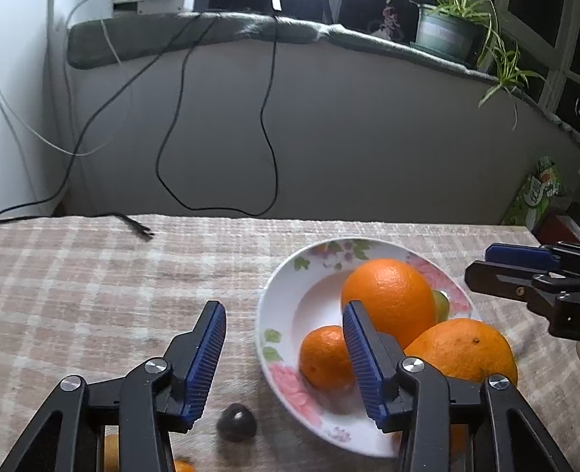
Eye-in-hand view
What is the depth value of the white flowered plate at 266,334 (inches)? -> Maybe 7.0 in.
how far away is the mandarin at 323,358 from the camera in this shot
(Unit: inches) -> Maybe 6.2 in.
How far is the potted plant at 446,27 to the mandarin at 323,358 (inches)? -> The distance is about 25.9 in.
Which is at a greater distance from the camera, the spot at pixel 162,230 or the potted plant at 446,27? -> The potted plant at 446,27 is the farther one.
Which is at less depth: the spot at pixel 440,96 or the spot at pixel 523,234? -> That's the spot at pixel 523,234.
